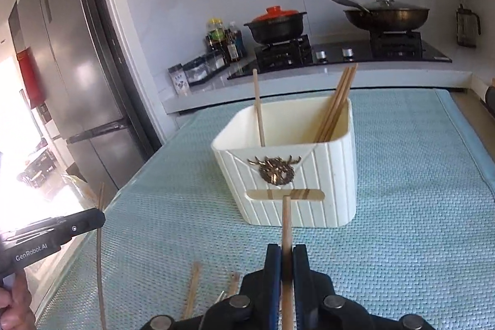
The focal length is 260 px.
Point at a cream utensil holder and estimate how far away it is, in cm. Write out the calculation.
Position in the image: (289, 179)
Edges: (221, 169), (355, 160)
Span in pixels = √((355 - 221)² + (169 - 160)²) = 134 px
Actual span ≈ 15.1 cm
Depth = focal length × actual span / span in pixels = 260 × 15.1 / 134 = 29.3 cm
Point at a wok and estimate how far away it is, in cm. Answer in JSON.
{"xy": [386, 14], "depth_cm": 61.4}
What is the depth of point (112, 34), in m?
0.601
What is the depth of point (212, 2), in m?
1.031
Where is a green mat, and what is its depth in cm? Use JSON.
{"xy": [434, 228], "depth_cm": 27.2}
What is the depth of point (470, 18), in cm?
65.9
